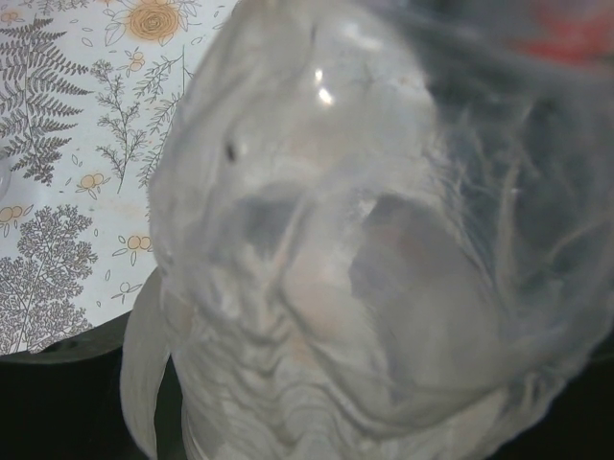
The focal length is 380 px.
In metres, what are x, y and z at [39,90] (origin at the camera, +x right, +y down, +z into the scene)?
(-0.207, -0.114, 0.296)

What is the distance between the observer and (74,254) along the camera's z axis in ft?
0.85

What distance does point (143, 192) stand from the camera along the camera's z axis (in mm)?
273

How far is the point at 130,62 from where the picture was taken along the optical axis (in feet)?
1.00

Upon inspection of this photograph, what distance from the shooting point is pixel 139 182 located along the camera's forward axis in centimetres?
27.5

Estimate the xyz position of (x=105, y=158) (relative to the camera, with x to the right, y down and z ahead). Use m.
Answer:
(-0.146, -0.056, 0.280)

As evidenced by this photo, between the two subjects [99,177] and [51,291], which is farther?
[99,177]

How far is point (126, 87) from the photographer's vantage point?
0.979ft

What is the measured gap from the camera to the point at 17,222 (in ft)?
0.86

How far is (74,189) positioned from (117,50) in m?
0.13

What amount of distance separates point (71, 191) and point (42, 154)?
0.131 ft

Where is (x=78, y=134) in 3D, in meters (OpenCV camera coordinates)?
(-0.169, -0.076, 0.285)

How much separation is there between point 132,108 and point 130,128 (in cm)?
1.8

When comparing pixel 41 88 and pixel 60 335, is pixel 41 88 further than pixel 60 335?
Yes

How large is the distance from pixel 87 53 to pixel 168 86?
0.08 metres

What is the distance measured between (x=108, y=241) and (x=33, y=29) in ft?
0.67

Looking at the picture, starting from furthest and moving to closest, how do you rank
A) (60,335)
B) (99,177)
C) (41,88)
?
1. (41,88)
2. (99,177)
3. (60,335)

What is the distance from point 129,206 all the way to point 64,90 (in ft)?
0.39

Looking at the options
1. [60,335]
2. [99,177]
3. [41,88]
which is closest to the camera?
[60,335]

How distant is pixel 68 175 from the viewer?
0.902 ft

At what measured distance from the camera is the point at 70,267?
25.5 centimetres

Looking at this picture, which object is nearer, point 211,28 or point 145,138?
point 145,138

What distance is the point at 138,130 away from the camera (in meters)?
0.29
